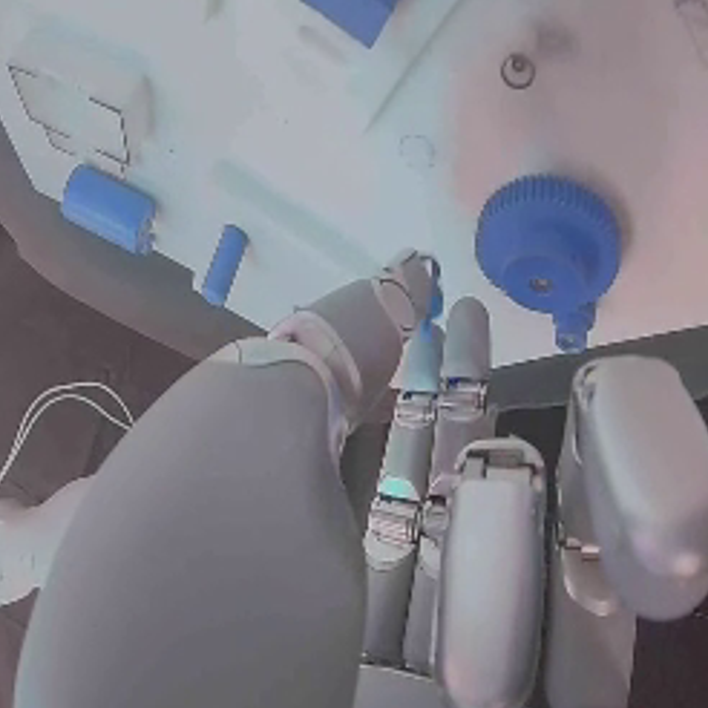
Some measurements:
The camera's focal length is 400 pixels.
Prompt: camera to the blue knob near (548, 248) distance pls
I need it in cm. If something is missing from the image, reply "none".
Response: about 14.3 cm

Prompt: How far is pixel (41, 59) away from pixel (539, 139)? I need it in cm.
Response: about 20.9 cm

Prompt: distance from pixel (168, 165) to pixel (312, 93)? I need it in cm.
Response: about 11.3 cm

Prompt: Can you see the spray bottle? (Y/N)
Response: N

